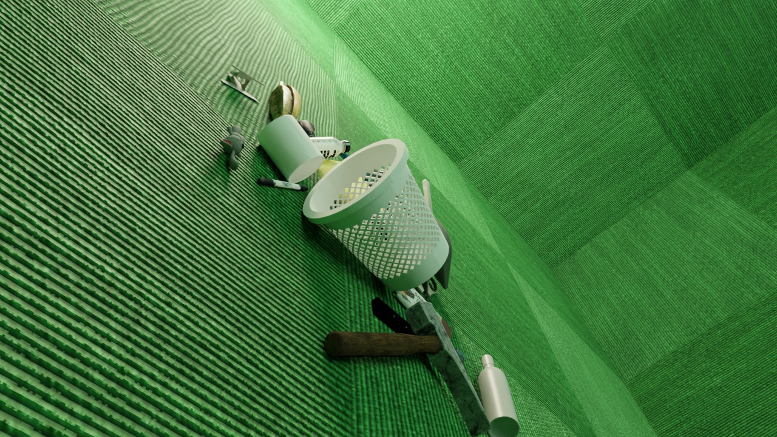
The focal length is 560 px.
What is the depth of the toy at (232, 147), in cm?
81.9
